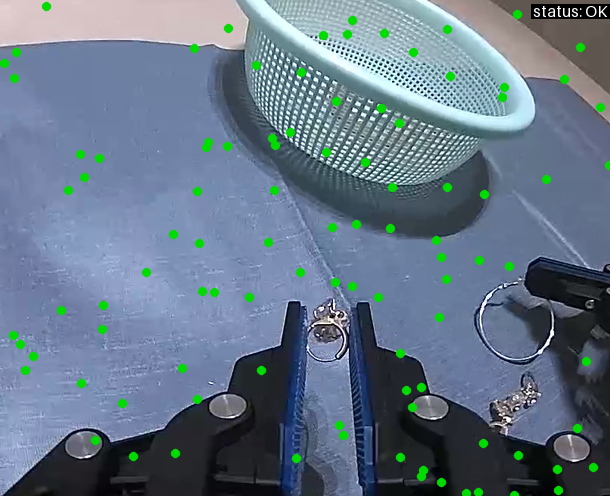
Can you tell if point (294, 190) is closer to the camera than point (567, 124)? Yes
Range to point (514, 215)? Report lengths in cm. Approximately 31 cm
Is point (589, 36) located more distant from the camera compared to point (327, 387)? Yes
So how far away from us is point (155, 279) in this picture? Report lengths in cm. Approximately 19 cm
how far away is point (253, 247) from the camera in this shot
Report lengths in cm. Approximately 21 cm
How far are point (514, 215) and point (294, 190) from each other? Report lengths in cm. Approximately 17 cm
